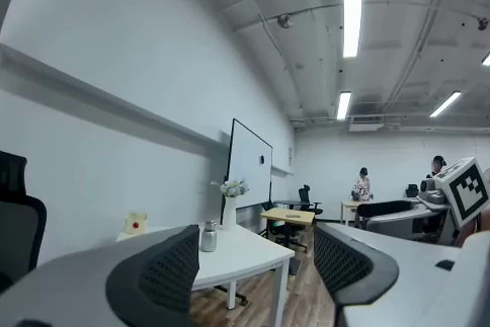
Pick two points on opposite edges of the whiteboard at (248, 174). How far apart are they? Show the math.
Real span ≈ 92.3 cm
Endpoints: (247, 206), (250, 130)
Apparent span = √((250 − 247)² + (206 − 130)²) = 76 px
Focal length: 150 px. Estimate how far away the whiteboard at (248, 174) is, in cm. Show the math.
Depth = focal length × real span ÷ apparent span = 150 × 92.3 ÷ 76 = 182.2 cm
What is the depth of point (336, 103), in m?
4.036
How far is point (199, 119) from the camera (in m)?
1.316
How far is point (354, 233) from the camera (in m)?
0.065
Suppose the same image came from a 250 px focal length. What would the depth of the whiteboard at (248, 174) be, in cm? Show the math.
Depth = focal length × real span ÷ apparent span = 250 × 92.3 ÷ 76 = 303.6 cm
